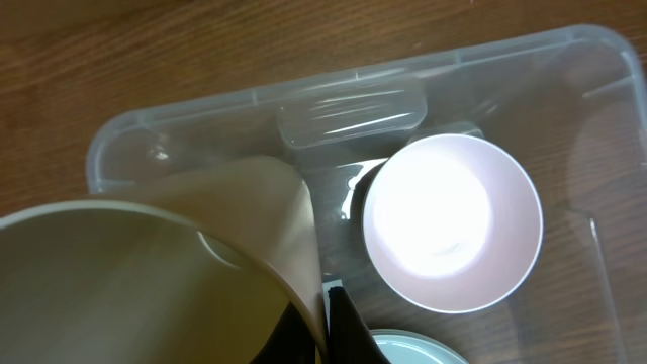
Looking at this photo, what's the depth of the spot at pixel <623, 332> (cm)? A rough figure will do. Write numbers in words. twenty-nine centimetres
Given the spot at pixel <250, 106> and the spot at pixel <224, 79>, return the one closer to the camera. the spot at pixel <250, 106>
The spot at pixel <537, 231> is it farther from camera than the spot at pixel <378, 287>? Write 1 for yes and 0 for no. 0
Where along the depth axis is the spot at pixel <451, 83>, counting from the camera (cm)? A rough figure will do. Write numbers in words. eighteen centimetres
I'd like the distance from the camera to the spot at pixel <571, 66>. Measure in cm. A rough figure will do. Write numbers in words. seventeen centimetres
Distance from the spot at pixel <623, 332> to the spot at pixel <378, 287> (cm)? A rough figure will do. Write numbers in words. twenty-two centimetres
